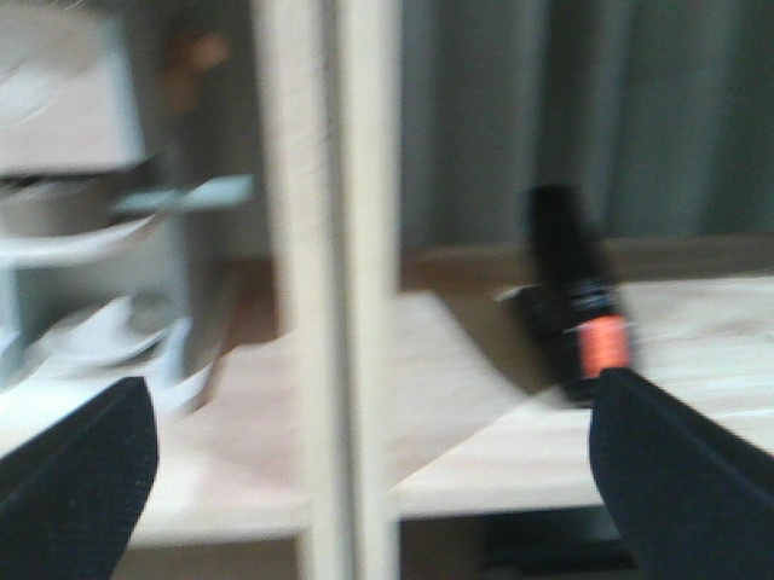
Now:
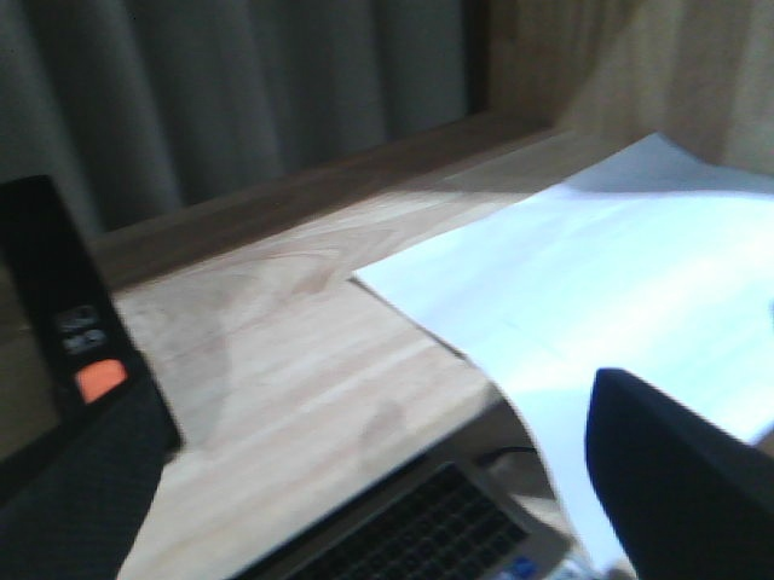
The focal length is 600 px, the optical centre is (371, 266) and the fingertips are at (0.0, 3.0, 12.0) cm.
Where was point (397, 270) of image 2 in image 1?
out of view
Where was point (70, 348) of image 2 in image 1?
[582, 305]
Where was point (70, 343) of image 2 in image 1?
[583, 301]
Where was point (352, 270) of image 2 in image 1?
out of view
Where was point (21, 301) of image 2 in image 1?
[539, 268]
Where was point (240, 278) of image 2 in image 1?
[671, 303]
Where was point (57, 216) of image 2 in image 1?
[570, 218]
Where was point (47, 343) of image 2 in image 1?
[557, 299]
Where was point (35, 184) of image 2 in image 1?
[554, 192]
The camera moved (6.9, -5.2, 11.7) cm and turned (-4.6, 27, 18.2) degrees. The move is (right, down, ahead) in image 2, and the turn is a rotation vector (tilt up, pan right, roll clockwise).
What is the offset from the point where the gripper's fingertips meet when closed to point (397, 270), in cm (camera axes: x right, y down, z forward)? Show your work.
In image 1: out of view, so can't triangulate
Depth: about 35.8 cm
Right of the camera = (x - centre x) * depth / focal length = (397 - 371) * 35.8 / 600 = 1.6 cm
Down from the camera = (y - centre y) * depth / focal length = (270 - 266) * 35.8 / 600 = 0.2 cm
From the fingertips = (right, down, depth) - fingertips = (1.6, 0.2, 35.8) - (0.0, 3.0, 12.0) = (1.6, -2.8, 23.8) cm
Between the fingers? no
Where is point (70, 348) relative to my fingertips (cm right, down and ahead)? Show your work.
In image 1: (582, 305)
Lens distortion: small
Without the rotation = (582, 305) rotated by (4.6, -27, -18.2) degrees = (289, 235)
Parallax in x = 289 - 70 = 219 px
Pixels from centre = 289 - 371 = -82 px
Depth = (focal length * move right - pixels from centre * move ahead) / parallax = (600 * 6.9 - (-82) * 11.7) / 219 = (4140 - (-959.4)) / 219 = 5099.4 / 219 = 23.3 cm
Right of the camera = (x - centre x) * depth / focal length = (70 - 371) * 23.3 / 600 = -11.7 cm
Down from the camera = (y - centre y) * depth / focal length = (348 - 266) * 23.3 / 600 = 3.2 cm
From the fingertips = (right, down, depth) - fingertips = (-11.7, 3.2, 23.3) - (0.0, 3.0, 12.0) = (-11.7, 0.2, 11.3) cm
Between the fingers? no
